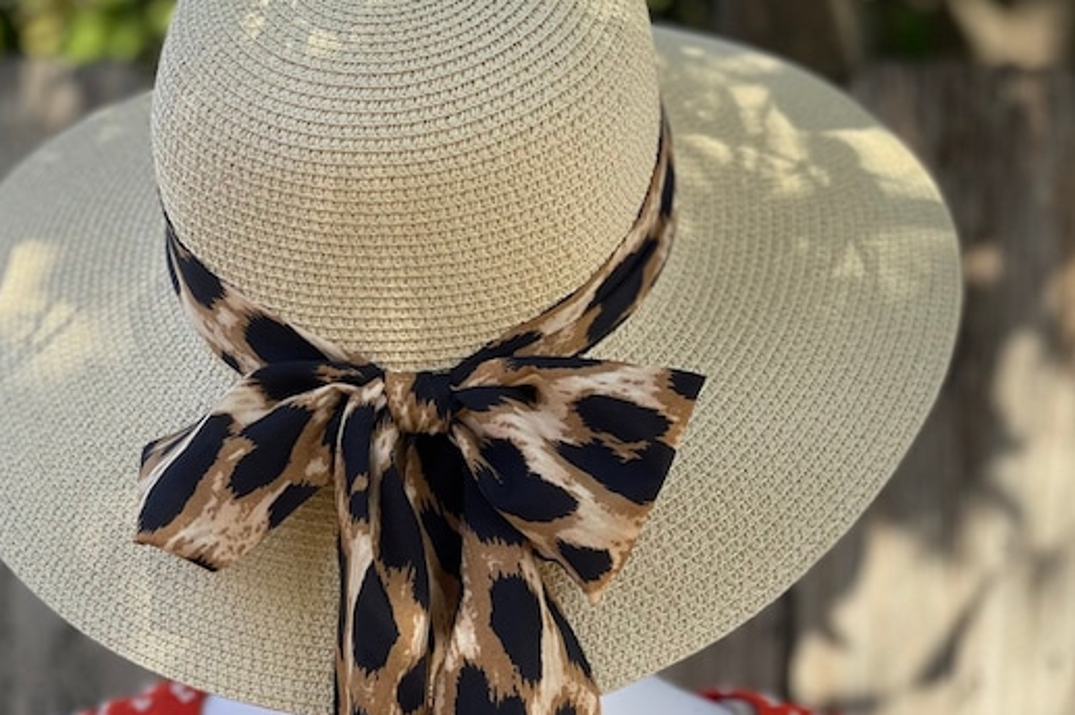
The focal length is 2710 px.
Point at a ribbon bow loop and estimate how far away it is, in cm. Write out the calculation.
Position in the image: (574, 452)
Opposite edges: (475, 371), (647, 512)
Size in pixels = √((647 − 475)² + (512 − 371)²) = 222 px
Actual size ≈ 7.5 cm
Distance from the camera = focal length × actual size / size in pixels = 2710 × 7.5 / 222 = 91.6 cm
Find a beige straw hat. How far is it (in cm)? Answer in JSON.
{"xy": [433, 231], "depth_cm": 91.1}
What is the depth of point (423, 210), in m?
0.906
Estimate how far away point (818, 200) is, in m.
1.057
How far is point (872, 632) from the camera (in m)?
1.297
